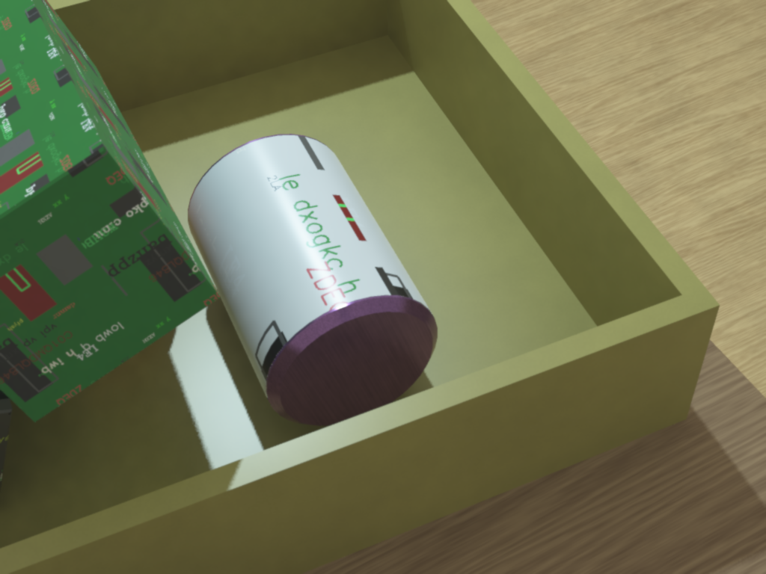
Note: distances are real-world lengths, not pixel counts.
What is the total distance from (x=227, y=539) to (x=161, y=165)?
248 mm

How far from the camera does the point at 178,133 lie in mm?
630

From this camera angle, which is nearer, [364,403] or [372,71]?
[364,403]

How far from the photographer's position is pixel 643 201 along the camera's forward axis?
1629 mm

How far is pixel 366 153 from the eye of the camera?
61.7 cm

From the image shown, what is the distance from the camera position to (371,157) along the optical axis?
24.21 inches

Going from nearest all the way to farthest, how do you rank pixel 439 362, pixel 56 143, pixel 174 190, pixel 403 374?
pixel 56 143
pixel 403 374
pixel 439 362
pixel 174 190

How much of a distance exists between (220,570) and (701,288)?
0.21m

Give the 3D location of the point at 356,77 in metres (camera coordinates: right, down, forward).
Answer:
(-0.014, -0.114, 0.657)

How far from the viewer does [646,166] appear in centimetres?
167.4

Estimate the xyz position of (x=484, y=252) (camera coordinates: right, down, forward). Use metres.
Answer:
(0.048, -0.016, 0.570)

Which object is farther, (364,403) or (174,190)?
(174,190)

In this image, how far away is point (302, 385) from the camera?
472 mm

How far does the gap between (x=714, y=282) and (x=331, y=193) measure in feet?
3.69

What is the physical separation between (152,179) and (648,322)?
19.3cm

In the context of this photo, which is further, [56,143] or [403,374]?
[403,374]

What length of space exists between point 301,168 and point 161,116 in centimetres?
16.2

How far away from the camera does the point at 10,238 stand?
14.40 inches

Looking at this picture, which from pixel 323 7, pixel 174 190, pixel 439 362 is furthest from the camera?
pixel 323 7

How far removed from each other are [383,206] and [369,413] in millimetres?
188

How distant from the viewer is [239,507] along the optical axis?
16.33 inches

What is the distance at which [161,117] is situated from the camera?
25.14 inches

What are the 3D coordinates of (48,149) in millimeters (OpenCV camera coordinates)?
(-104, -43, 375)
